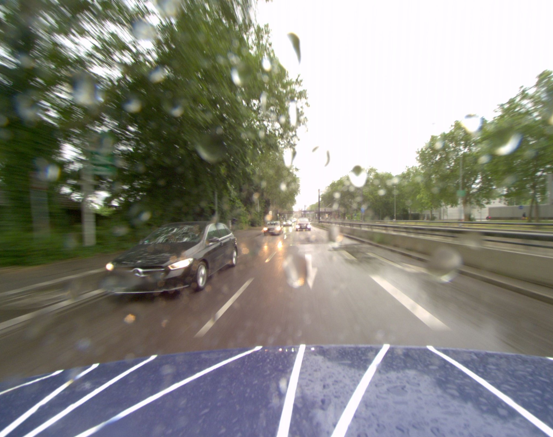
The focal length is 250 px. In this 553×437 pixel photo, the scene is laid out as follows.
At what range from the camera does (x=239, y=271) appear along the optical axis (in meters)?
8.12

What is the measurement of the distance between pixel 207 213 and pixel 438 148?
45.4 metres

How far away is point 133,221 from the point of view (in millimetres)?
14660

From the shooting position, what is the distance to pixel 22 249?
28.6 ft

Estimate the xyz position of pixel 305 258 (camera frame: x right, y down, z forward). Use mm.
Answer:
(1206, 1615, 9855)

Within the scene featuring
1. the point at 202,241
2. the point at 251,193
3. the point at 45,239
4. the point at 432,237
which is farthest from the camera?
the point at 251,193

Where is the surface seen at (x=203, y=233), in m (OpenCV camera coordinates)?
(-1.99, 0.41, 7.19)

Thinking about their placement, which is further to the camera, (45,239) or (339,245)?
(45,239)

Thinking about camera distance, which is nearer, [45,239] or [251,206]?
[45,239]

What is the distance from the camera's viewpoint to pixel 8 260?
337 inches

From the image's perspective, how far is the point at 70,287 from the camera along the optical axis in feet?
22.2

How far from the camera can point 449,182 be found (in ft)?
177

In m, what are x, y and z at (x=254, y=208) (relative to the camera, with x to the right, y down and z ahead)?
(-4.09, -2.00, 51.19)

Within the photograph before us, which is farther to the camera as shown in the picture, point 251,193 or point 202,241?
point 251,193

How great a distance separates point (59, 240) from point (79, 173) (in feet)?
16.3

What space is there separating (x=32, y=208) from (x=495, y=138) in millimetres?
34446

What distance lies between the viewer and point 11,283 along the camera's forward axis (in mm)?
6946

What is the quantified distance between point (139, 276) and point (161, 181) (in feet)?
42.1

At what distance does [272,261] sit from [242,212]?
2411 cm

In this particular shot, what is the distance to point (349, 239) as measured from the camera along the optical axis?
390 inches

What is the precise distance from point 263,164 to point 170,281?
45.4 m

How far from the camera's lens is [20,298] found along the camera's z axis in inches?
233

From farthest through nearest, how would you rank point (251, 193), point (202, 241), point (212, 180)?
point (251, 193), point (212, 180), point (202, 241)
